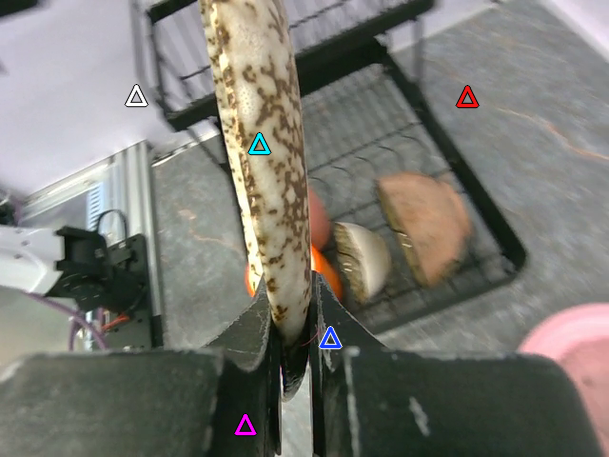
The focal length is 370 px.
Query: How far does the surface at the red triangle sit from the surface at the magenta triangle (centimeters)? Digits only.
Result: 59.7
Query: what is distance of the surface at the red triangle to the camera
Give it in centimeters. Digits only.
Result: 54.4
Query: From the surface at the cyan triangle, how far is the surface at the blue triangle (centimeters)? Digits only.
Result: 4.5
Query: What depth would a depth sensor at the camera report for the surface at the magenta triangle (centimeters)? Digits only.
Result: 4.8
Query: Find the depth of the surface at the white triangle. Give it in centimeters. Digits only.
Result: 64.3
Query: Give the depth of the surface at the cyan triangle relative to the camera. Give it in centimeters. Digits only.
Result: 8.1
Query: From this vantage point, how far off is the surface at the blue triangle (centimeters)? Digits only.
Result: 8.2
